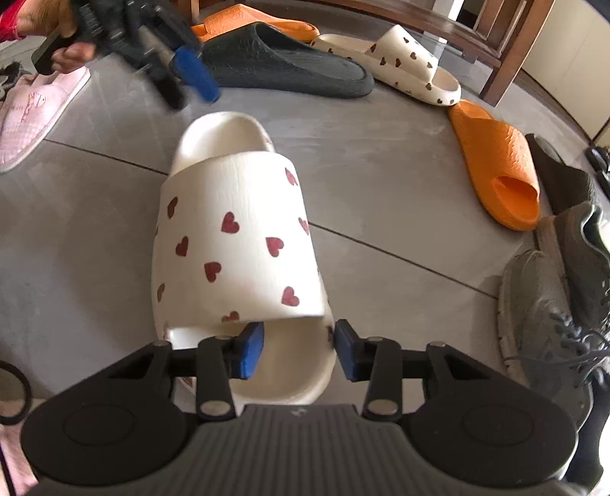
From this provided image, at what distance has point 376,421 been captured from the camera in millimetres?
55

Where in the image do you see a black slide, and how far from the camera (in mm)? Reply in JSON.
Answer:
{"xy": [283, 64], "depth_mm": 296}

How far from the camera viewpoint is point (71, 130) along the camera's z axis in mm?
273

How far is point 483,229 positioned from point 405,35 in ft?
0.978

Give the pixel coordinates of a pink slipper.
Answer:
(33, 110)

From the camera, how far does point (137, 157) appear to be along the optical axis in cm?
25.7

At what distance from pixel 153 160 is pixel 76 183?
0.326ft

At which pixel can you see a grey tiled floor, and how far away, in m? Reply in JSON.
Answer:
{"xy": [399, 190], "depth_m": 0.265}

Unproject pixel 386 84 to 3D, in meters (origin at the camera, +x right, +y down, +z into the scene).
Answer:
(0.128, -0.266, 0.359)

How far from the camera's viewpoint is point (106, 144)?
264 millimetres

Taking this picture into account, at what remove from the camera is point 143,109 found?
0.294 meters

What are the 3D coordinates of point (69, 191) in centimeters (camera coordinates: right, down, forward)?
(-25.4, -7.8, 23.4)

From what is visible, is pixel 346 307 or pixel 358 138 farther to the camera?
pixel 358 138

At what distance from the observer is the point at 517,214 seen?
253 mm

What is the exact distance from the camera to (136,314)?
19.4cm

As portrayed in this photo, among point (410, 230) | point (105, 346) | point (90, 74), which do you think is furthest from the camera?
point (90, 74)

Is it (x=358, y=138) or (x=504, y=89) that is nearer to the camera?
(x=358, y=138)

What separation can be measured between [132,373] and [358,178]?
248 millimetres

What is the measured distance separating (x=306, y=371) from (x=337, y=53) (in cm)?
43.4

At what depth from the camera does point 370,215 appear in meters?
0.248
